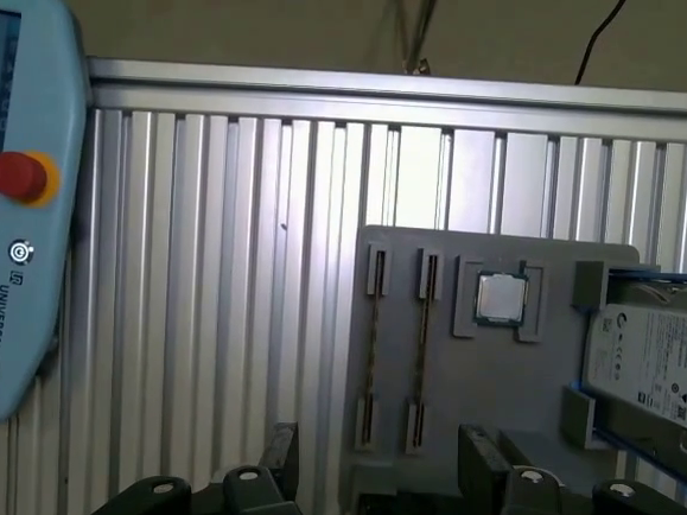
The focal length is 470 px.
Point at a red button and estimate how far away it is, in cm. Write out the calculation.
Position in the image: (18, 175)
Endpoints: (8, 196), (28, 157)
Size in the image = sqrt((28 - 8)^2 + (196 - 157)^2) = 44 px
True size: about 2.8 cm
Depth = focal length * true size / size in the image = 470 * 2.8 / 44 = 29.9 cm
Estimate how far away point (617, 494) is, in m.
0.099
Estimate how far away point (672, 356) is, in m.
0.252
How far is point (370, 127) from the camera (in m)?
0.345
